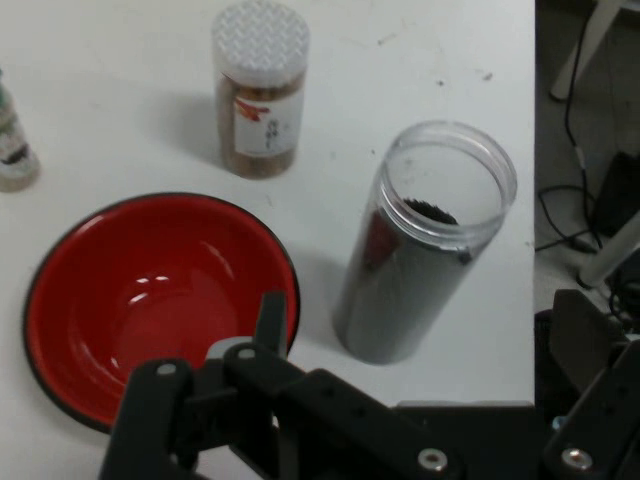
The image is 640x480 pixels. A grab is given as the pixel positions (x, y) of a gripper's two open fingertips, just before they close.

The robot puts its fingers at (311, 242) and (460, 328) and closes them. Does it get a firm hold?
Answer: No

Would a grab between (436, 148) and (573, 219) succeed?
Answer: No

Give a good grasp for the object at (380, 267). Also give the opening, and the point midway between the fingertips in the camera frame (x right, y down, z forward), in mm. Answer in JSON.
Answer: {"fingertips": [[357, 173], [514, 243]], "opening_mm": 83, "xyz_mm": [55, -15, 297]}

